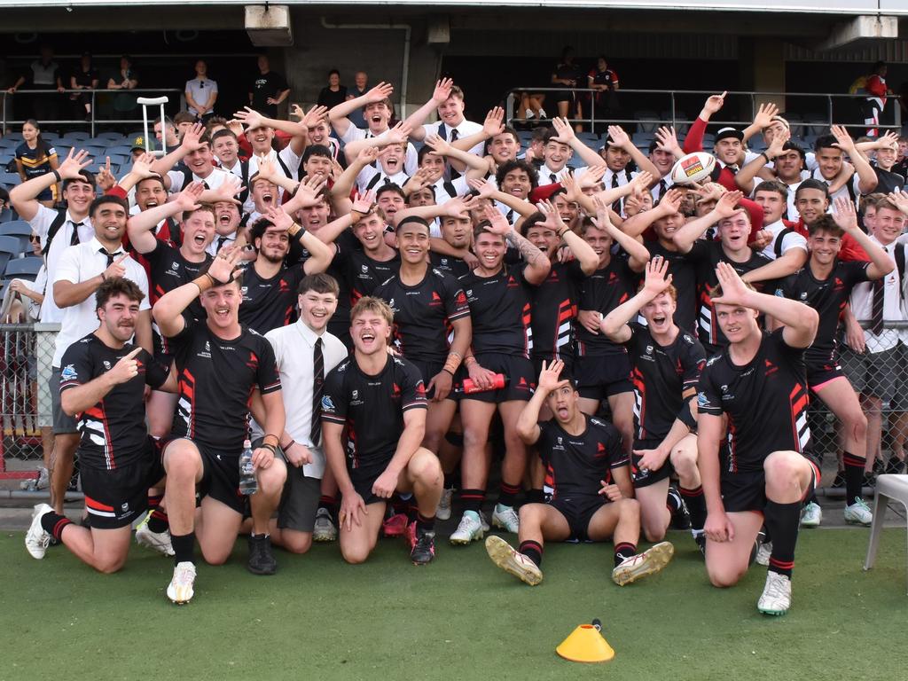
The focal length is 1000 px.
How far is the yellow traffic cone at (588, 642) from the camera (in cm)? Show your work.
Endpoints: (555, 650), (614, 650)
Real size ~ 27.6 cm
Apparent size = 614 - 555 = 59 px
Depth = focal length * real size / apparent size = 1000 * 27.6 / 59 = 467.8 cm
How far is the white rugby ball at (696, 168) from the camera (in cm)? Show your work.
Endpoints: (670, 173), (716, 164)
Real size ~ 36.7 cm
Apparent size = sqrt((716 - 670)**2 + (173 - 164)**2) = 47 px
Depth = focal length * real size / apparent size = 1000 * 36.7 / 47 = 780.9 cm
